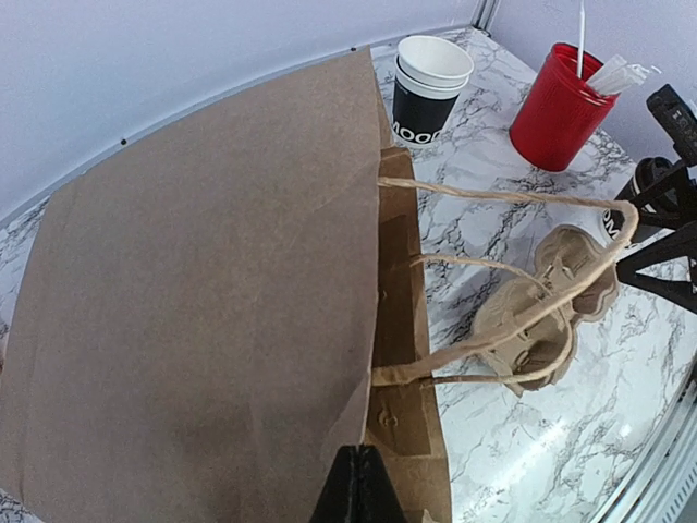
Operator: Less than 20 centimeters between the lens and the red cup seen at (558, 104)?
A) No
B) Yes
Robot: A)
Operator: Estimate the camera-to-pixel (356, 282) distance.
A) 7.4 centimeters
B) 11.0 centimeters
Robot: B)
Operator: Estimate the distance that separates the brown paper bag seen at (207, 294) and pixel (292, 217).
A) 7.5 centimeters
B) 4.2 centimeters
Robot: B)
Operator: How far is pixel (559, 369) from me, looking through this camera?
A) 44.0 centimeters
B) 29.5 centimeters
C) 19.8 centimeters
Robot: B)
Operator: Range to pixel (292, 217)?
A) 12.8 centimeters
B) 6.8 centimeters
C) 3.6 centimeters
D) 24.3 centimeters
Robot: A)
